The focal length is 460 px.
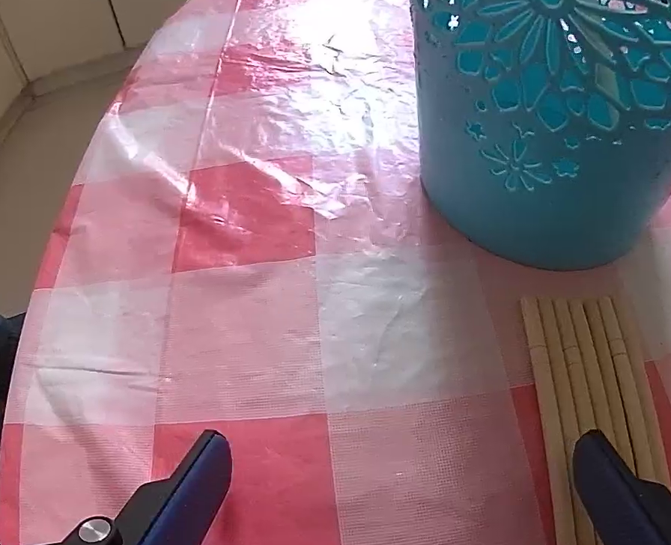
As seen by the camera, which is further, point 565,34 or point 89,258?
point 89,258

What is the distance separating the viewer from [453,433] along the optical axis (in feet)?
0.394

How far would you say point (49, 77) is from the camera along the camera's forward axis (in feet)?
3.568

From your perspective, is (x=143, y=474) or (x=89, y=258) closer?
(x=143, y=474)

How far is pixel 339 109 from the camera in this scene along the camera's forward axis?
209 millimetres

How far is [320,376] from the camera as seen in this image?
0.440ft

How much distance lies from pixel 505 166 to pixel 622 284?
2.63 inches

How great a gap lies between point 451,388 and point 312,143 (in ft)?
0.397

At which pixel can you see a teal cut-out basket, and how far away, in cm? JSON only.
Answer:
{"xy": [590, 48], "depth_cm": 8.0}

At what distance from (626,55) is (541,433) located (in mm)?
103

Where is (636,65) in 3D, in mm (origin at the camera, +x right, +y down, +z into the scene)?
(63, -47, 77)

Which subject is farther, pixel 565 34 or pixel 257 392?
pixel 257 392

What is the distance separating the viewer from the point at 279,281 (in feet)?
0.510

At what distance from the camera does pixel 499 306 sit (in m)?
0.143

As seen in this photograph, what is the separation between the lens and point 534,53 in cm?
9.0

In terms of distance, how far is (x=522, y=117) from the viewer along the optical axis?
10.7 centimetres

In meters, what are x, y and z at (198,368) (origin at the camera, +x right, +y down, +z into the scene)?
(-0.044, 0.029, 0.139)

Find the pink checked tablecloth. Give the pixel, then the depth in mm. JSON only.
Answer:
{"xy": [268, 302], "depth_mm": 151}

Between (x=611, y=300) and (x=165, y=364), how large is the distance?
0.152m
